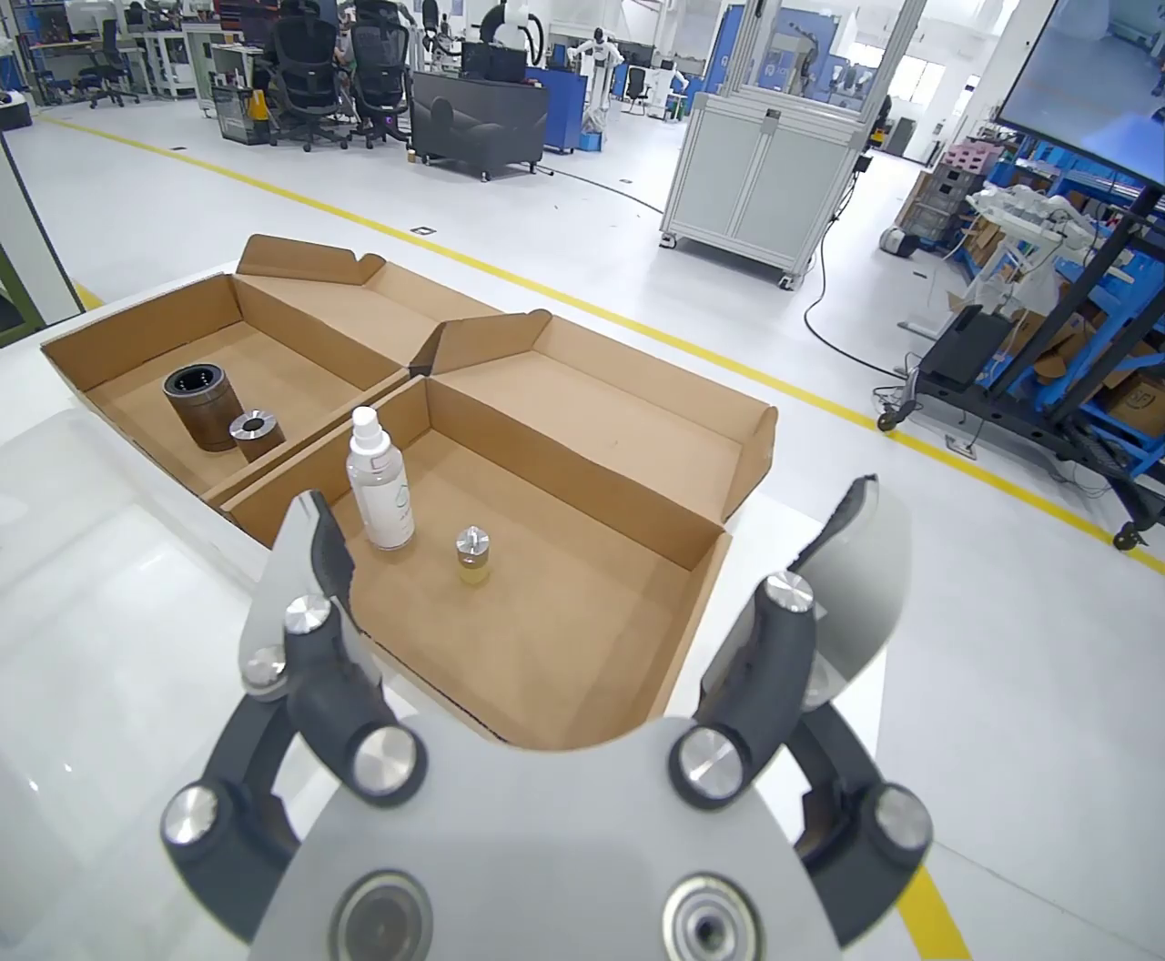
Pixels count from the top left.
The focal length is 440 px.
From which side of the photo should a sideways-moving cover start so that the dark cylindrical bearing located at x=197, y=408 stays visible longer than the white spray bottle located at x=380, y=486, left or right? right
Where would you grab the white spray bottle located at x=380, y=486, its right or left side, to pull it in toward the middle of the image? right
Is this statement false or true: the dark cylindrical bearing located at x=197, y=408 is not to the left of the small metal-capped fitting located at x=471, y=551? false
